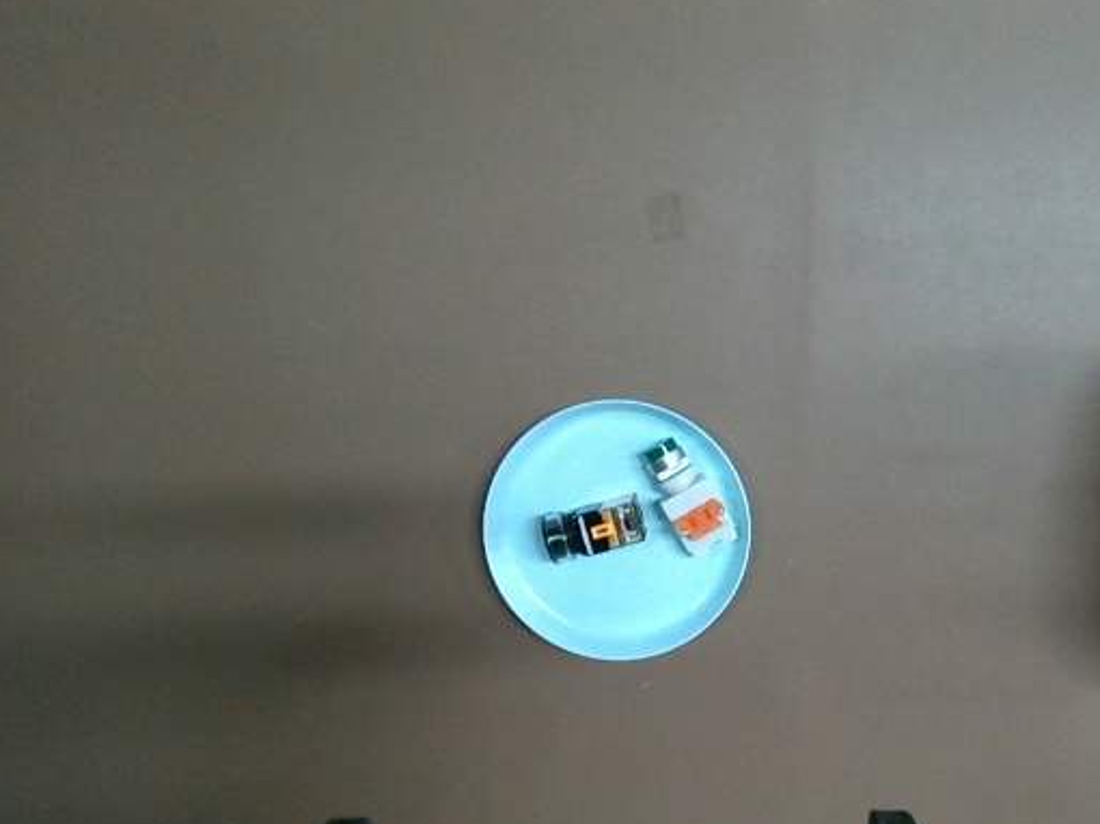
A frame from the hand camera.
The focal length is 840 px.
Is the light blue plate at (607, 628) narrow enough to be grasped by fingers that can open only to 12 inches?
Yes
what's the camera-frame offset from the light blue plate at (607, 628) to the orange switch at (594, 531) (left/right, up/down, forward/back)? Answer in inches.
0.2 left, 2.8 up, 1.8 back
